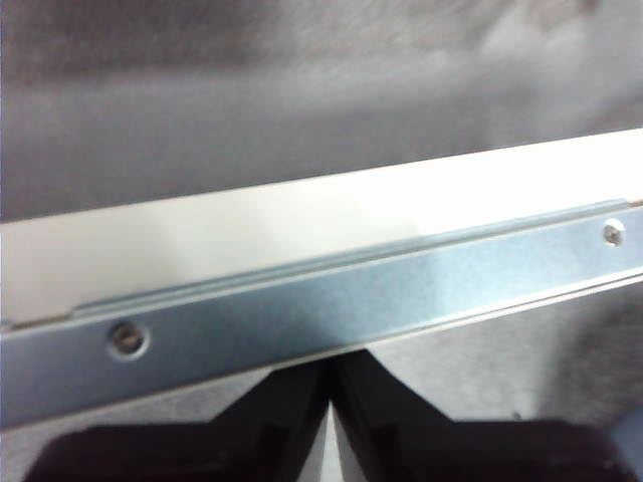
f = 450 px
The picture puts the spot at (343,158) at a depth of 16.8 cm.
As the crow flies, the spot at (343,158) to the spot at (259,137) is 3.1 cm.
Looking at the spot at (379,419) and the spot at (67,111), what sits nearer the lens is the spot at (379,419).
The spot at (26,55) appears at a camera distance of 14.1 cm.
